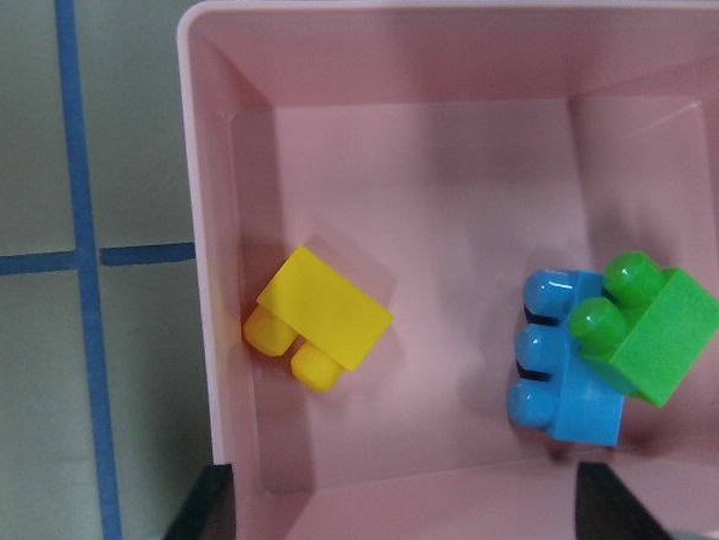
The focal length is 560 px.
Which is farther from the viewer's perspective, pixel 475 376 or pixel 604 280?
pixel 475 376

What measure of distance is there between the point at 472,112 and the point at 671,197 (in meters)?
0.140

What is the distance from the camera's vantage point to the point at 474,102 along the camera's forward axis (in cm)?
33.4

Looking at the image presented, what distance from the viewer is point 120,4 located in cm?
31.0

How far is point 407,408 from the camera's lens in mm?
325

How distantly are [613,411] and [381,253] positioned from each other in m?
0.156

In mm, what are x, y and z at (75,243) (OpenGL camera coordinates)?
(-154, 14, -305)

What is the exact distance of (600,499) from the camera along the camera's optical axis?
0.129 metres

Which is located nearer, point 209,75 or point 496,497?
point 209,75

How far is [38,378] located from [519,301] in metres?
0.273

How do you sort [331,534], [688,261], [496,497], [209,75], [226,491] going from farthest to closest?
[688,261], [496,497], [331,534], [209,75], [226,491]

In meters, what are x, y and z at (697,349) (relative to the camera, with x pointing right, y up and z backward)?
(0.172, -0.041, -0.283)

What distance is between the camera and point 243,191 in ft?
1.027

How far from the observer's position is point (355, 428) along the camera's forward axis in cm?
32.1

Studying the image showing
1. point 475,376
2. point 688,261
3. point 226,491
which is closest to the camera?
point 226,491

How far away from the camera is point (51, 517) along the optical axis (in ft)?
0.987

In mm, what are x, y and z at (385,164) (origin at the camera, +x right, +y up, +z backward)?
(15, 61, -325)

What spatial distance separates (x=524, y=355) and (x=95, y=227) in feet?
0.810

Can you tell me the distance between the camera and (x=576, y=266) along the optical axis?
342 mm

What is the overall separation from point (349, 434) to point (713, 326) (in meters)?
0.201

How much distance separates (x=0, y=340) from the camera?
0.980 feet

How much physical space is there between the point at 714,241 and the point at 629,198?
66 mm

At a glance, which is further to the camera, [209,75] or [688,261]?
[688,261]
